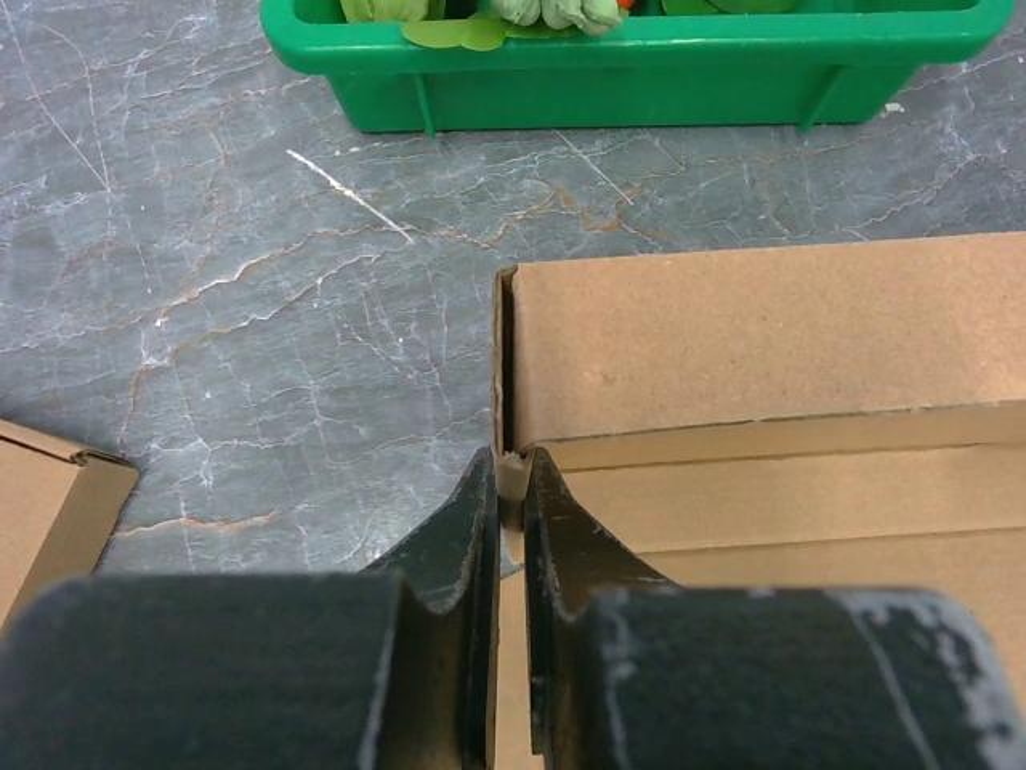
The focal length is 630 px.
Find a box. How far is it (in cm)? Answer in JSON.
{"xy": [771, 416], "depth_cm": 8.7}
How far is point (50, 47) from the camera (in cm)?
27.6
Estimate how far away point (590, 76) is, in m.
0.22
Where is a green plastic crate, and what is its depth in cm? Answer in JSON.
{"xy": [828, 63], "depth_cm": 20.8}
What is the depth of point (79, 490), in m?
0.20
